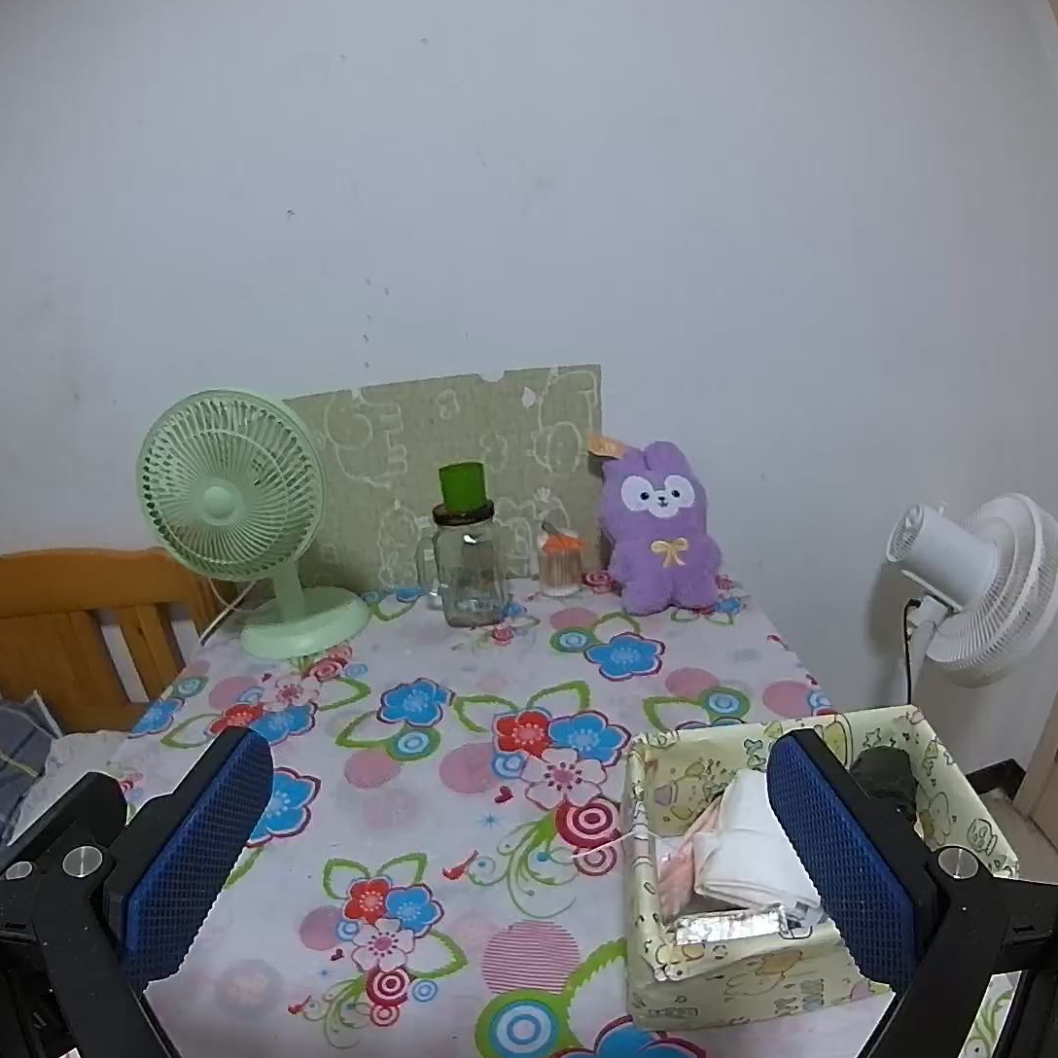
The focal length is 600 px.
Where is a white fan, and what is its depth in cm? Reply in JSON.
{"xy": [996, 574], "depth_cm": 62.1}
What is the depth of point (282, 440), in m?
0.558
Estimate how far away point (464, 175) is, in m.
0.644
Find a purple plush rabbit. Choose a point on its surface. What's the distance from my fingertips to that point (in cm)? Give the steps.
Where the fingertips would meet: at (523, 728), depth ~ 12.9 cm
Purple plush rabbit: at (666, 560), depth ~ 67.9 cm
Forward = object depth - fingertip depth = 67.9 - 12.9 = 55.0 cm
Right of the fingertips ~ 17.0 cm
Down from the fingertips ~ -3.9 cm
Distance = sqrt(forward**2 + right**2 + down**2) = sqrt(55.0**2 + 17.0**2 + (-3.9)**2) = 57.7 cm
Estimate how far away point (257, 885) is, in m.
0.355
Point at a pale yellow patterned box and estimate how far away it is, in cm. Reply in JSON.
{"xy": [758, 973], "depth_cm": 20.1}
